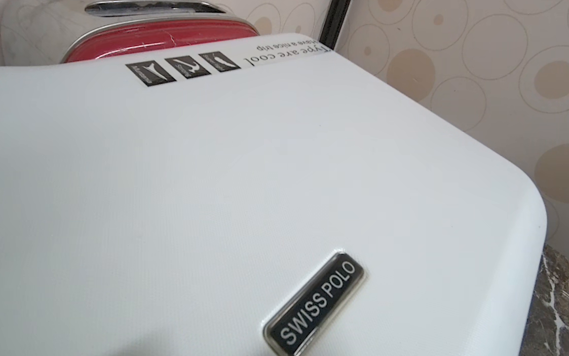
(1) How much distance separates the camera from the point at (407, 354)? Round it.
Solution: 13 cm.
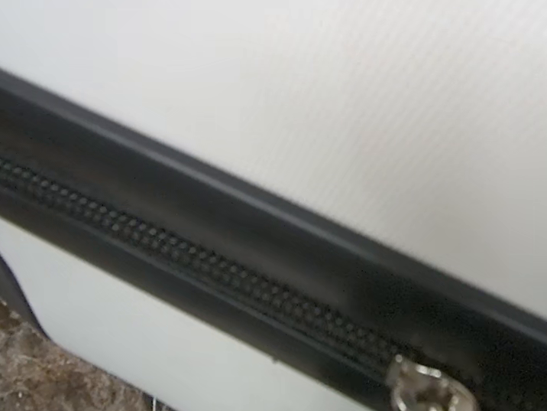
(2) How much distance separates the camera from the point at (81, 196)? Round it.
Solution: 10 cm.
